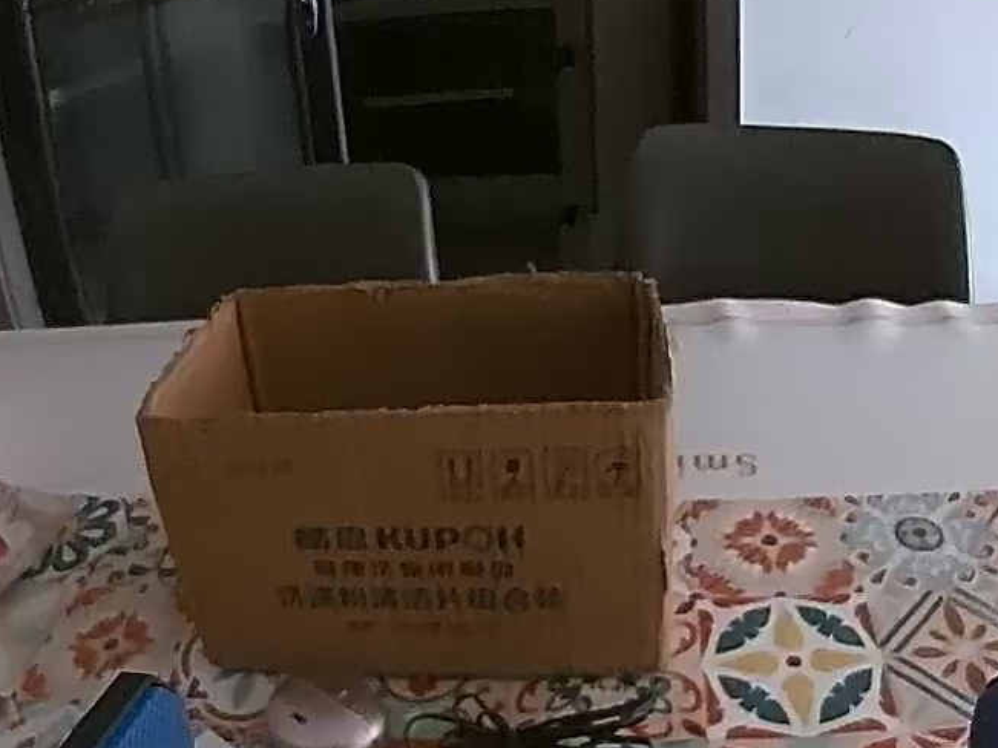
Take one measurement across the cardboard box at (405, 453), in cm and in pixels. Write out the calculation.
Real size: about 20.4 cm
Edges: (403, 284), (408, 672)
Size in pixels = sqrt((408 - 403)^2 + (672 - 284)^2) = 388 px
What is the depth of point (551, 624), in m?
0.424
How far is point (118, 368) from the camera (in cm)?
78.2
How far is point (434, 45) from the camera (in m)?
1.813
